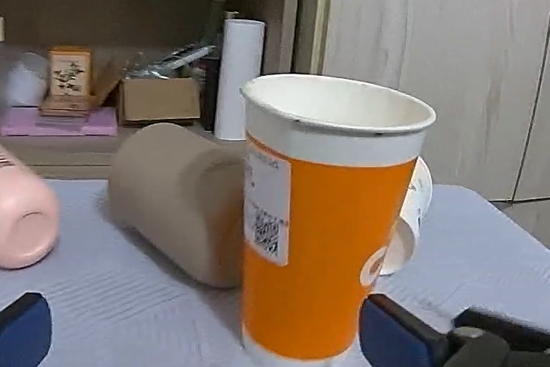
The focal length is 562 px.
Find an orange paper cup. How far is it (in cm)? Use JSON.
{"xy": [323, 232], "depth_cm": 22.7}
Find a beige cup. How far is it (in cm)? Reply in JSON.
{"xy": [174, 202], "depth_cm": 32.0}
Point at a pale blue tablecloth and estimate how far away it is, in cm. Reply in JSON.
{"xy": [118, 329], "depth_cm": 29.4}
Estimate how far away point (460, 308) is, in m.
0.33
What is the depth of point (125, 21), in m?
0.96
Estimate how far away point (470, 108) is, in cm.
75.4
